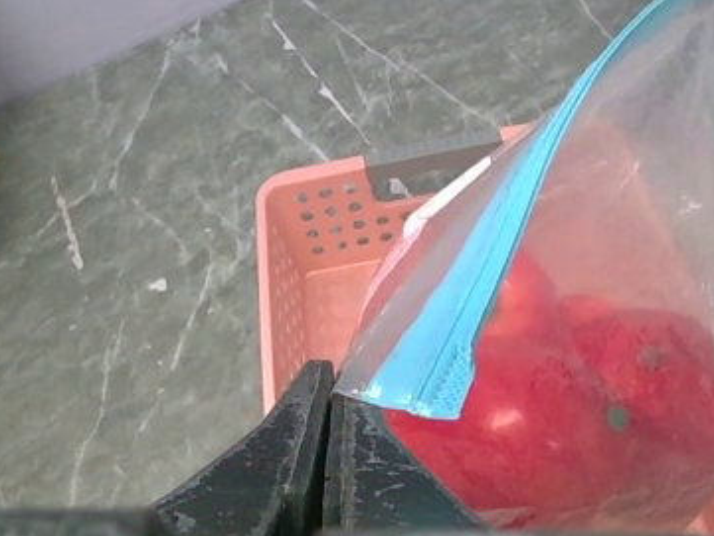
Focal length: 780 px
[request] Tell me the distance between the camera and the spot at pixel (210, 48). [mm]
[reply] 677 millimeters
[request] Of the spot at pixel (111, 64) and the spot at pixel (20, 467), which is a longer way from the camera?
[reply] the spot at pixel (111, 64)
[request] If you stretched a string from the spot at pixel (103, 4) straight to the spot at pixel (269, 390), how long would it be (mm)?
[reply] 445 millimeters
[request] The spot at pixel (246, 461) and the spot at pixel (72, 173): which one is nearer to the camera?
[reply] the spot at pixel (246, 461)
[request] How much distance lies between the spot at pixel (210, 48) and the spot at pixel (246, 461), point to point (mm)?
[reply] 632 millimeters
